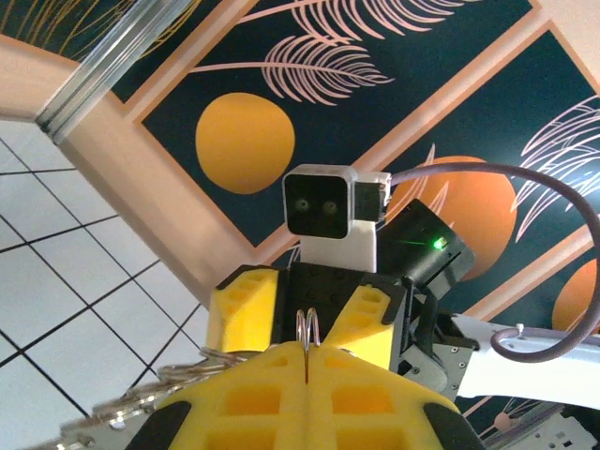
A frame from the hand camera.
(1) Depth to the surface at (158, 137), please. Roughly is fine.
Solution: approximately 0.67 metres
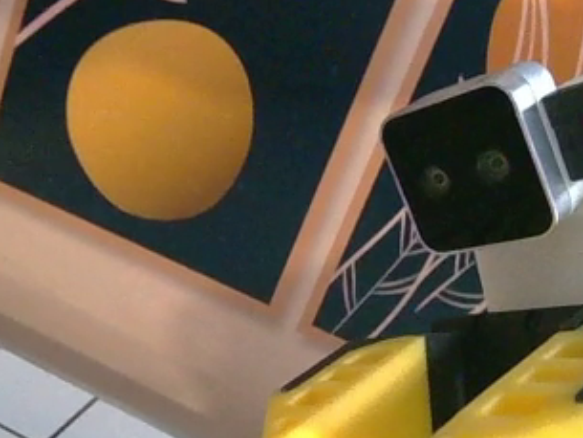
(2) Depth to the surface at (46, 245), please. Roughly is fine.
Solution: approximately 0.72 metres
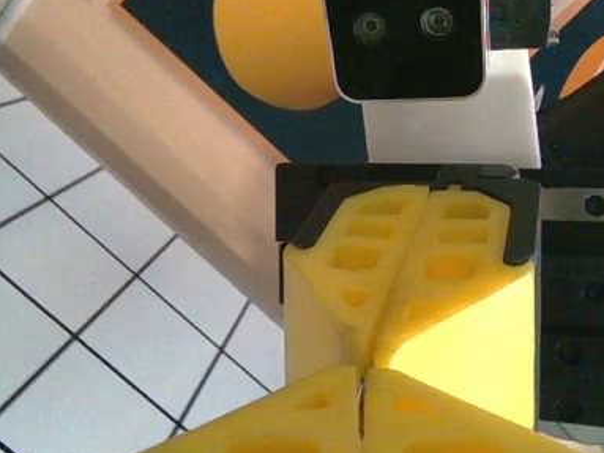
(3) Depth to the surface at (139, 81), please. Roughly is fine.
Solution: approximately 0.69 metres
